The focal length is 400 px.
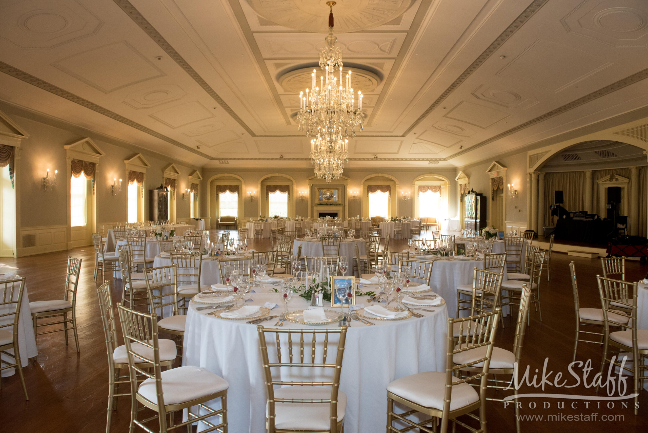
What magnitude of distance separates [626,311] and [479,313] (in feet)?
4.73

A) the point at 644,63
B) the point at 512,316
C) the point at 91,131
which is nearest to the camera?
the point at 512,316

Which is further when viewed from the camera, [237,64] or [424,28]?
[237,64]

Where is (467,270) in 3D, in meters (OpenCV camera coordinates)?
(1.90, 0.71, 5.30)

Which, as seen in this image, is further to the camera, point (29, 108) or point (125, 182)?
point (125, 182)

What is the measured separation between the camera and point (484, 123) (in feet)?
45.2

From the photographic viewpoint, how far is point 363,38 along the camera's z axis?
313 inches

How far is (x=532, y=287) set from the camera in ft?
16.8

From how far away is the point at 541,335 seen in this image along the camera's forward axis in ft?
15.1

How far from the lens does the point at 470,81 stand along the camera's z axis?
1012 centimetres

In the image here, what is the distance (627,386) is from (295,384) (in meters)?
2.96

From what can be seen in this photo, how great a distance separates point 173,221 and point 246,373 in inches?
692

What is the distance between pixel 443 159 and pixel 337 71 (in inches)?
525

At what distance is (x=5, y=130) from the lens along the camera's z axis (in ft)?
31.8

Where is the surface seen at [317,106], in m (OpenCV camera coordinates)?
(-0.12, -2.01, 7.31)

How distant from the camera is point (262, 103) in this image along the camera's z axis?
13102 mm

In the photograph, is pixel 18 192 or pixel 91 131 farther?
pixel 91 131

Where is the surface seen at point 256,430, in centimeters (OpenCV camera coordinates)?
(-39, 124, 232)

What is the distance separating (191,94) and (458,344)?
1103cm

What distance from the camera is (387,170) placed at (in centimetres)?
2298

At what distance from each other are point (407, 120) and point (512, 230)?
5.49 metres

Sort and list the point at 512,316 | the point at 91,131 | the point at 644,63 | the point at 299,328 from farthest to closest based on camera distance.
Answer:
the point at 91,131 > the point at 644,63 > the point at 512,316 > the point at 299,328

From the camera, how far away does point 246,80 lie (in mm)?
10633
